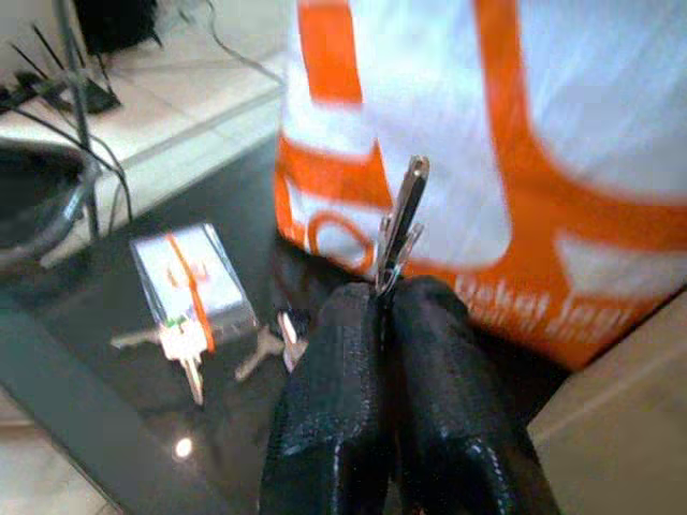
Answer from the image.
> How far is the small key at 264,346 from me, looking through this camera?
29.4 centimeters.
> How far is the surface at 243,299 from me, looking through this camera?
30.8 centimeters.
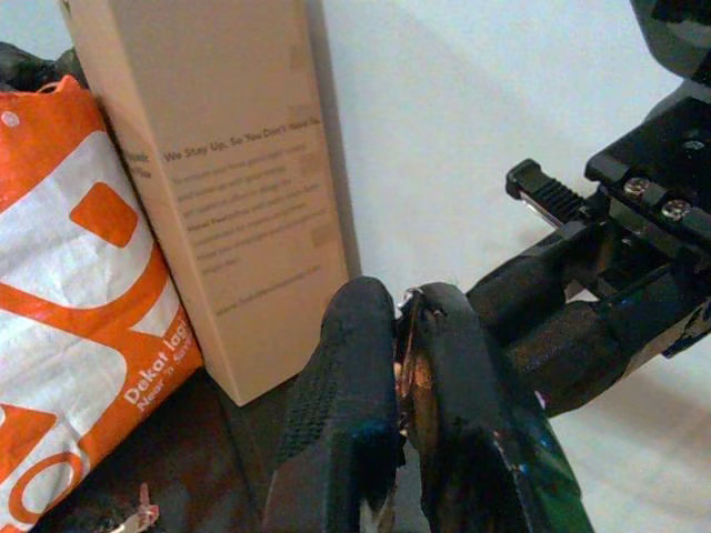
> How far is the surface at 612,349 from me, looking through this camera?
10.6 centimeters.
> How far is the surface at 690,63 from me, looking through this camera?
11.2 centimeters.
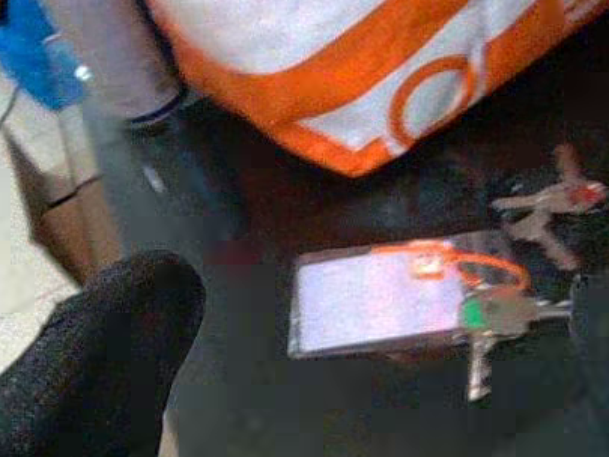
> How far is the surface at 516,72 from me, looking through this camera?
35.6 centimeters.
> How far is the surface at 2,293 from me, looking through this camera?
109.8 centimeters.
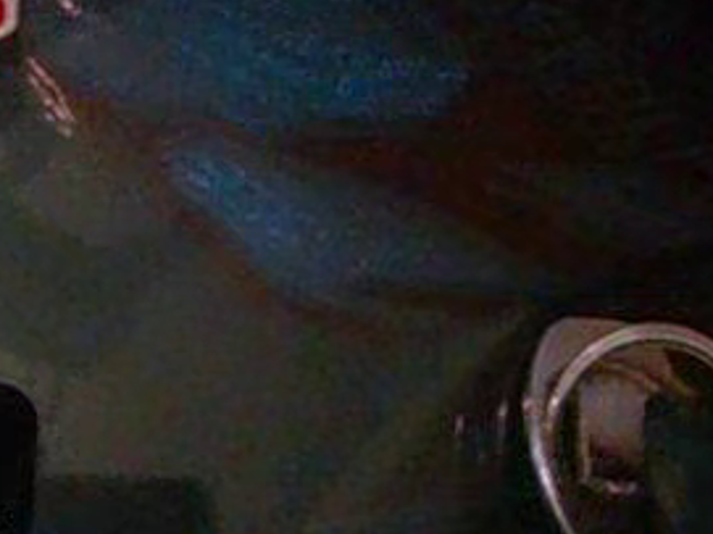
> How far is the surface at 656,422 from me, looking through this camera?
9.3 centimeters.
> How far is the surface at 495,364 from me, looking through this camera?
12.8 centimeters.
